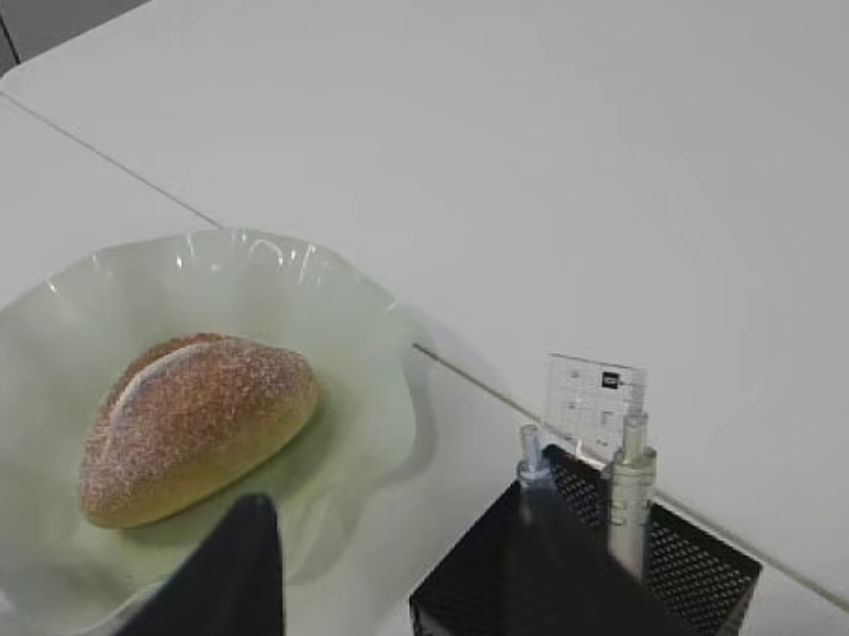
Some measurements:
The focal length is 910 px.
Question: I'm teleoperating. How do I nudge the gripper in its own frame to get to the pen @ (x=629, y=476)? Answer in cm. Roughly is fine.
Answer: Right: 7 centimetres, down: 7 centimetres, forward: 11 centimetres

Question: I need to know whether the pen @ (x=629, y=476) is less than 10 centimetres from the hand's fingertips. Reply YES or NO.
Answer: NO

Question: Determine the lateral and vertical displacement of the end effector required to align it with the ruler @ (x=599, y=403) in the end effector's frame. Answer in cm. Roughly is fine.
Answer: Right: 7 centimetres, down: 6 centimetres

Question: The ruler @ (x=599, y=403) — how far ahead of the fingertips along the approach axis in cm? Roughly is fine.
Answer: ~14 centimetres

